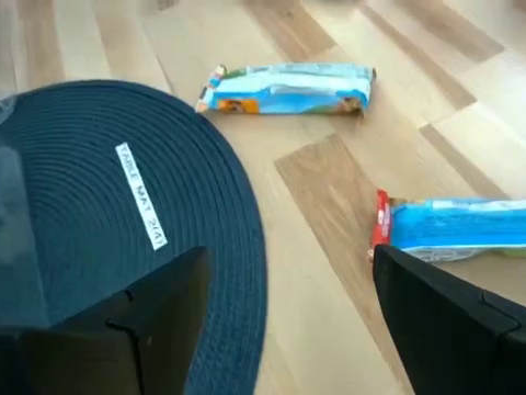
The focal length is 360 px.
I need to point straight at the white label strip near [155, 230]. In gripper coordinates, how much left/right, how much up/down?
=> 7.7 cm left; 3.9 cm down
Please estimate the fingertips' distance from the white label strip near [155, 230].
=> about 13.7 cm
